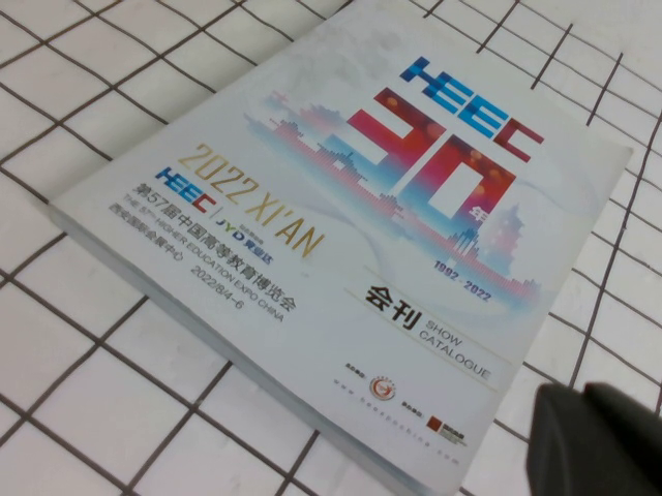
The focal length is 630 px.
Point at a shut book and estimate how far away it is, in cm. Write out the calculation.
Position in the image: (340, 238)
Endpoints: (221, 91), (534, 338)
Apparent size = √((534 - 221)² + (338 - 91)²) = 399 px
Actual size ≈ 21.0 cm
Depth = focal length · actual size / apparent size = 630 · 21.0 / 399 = 33.2 cm
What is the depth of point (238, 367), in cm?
27.5
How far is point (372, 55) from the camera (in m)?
0.406
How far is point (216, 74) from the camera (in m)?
0.373
